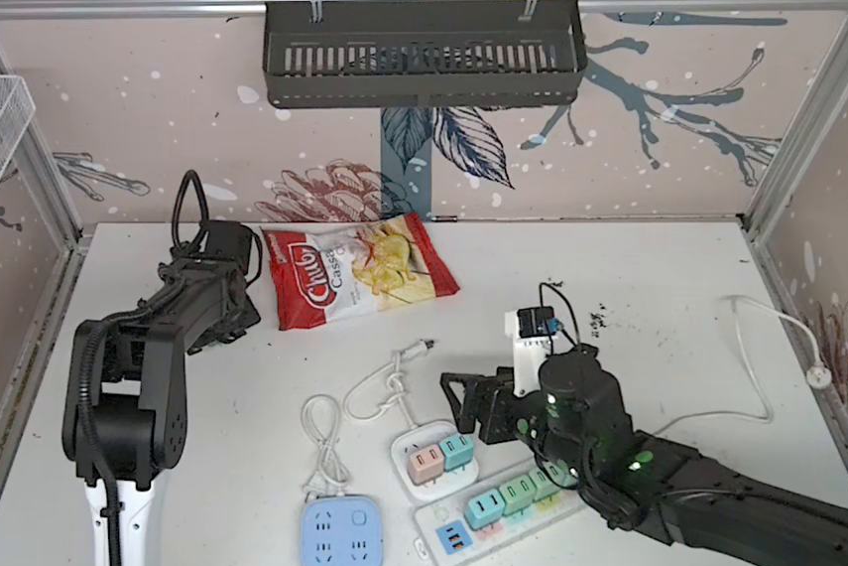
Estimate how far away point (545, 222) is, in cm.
126.7
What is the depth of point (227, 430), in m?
0.991
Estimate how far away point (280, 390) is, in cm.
103.4
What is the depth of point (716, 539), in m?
0.567
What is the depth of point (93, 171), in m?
1.194
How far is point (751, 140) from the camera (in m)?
1.155
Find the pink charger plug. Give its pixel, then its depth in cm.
(424, 467), 87.5 cm
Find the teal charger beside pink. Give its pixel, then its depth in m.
(456, 451), 0.886 m
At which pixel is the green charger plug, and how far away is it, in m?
(514, 495), 0.849 m
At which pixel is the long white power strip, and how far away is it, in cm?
(523, 523), 86.9 cm
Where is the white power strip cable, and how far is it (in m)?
(818, 376), 1.017 m
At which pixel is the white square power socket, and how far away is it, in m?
(448, 485), 0.903 m
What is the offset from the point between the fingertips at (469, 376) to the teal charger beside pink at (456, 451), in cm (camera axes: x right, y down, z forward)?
-1.1, 9.6, 3.9
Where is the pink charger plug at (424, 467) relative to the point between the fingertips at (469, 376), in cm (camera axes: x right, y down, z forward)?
-5.1, 11.3, 2.8
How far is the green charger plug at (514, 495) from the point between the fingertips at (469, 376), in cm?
15.0
